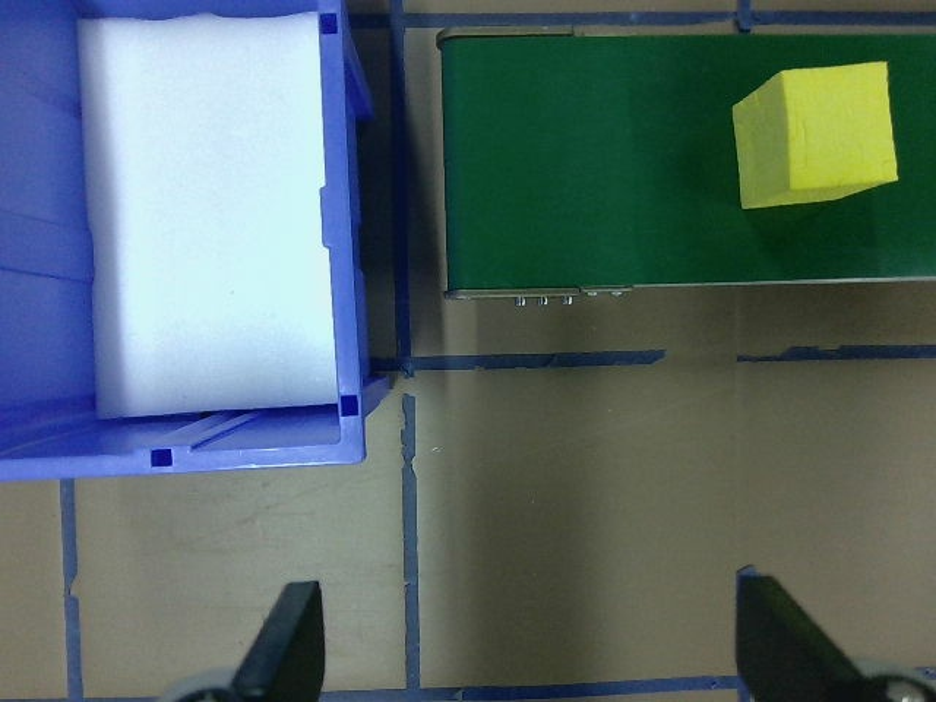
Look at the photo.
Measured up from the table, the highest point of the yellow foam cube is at 13.2 centimetres.
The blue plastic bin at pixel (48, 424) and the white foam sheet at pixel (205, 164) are 18.2 centimetres apart.
